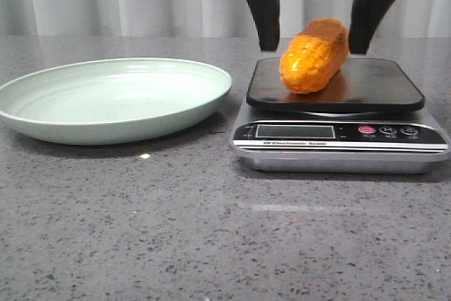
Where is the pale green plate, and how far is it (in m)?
(64, 104), 0.425 m
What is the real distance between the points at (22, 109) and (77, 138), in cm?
12.1
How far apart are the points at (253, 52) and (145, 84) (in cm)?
41.2
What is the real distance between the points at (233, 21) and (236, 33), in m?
0.03
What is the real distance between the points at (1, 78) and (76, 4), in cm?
20.1
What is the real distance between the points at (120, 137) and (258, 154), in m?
0.11
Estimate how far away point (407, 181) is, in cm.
28.8
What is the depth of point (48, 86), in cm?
43.2
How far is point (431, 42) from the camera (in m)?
0.77
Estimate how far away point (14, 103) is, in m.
0.39
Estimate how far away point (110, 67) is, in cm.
47.5
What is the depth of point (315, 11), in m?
0.82
